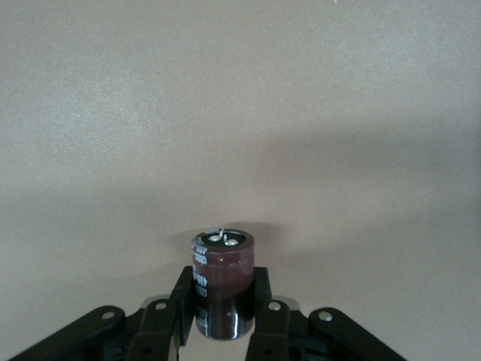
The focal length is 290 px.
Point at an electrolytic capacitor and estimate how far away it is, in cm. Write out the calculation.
Position in the image: (222, 280)
Endpoints: (223, 229), (223, 339)
Span in the image = 339 − 229 = 110 px
Real span ≈ 5.1 cm
Distance = focal length × real span / span in the image = 290 × 5.1 / 110 = 13.4 cm
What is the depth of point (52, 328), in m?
0.19
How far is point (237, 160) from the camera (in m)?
0.16
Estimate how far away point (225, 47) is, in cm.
15.3
